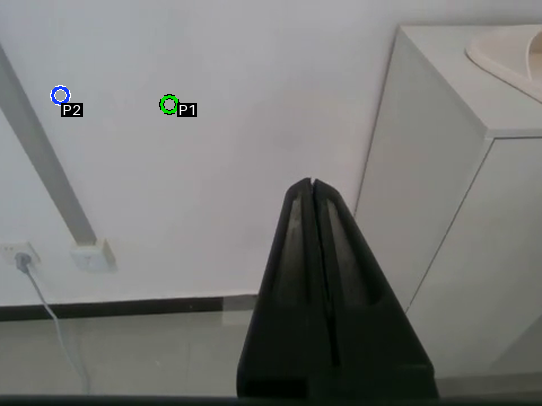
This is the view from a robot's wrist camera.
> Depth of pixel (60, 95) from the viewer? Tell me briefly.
Estimated at 17.9 inches.
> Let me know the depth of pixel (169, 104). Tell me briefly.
Around 18.6 inches.
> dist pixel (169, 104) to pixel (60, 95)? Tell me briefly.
It comes to 5.1 inches.
